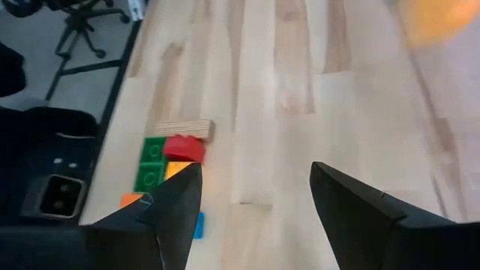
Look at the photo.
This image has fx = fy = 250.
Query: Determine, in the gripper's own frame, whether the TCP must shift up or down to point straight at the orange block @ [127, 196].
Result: down
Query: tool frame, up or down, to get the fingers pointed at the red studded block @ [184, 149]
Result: down
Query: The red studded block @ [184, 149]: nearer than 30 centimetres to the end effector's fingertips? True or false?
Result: true
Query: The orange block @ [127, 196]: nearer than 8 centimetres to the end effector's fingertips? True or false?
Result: false
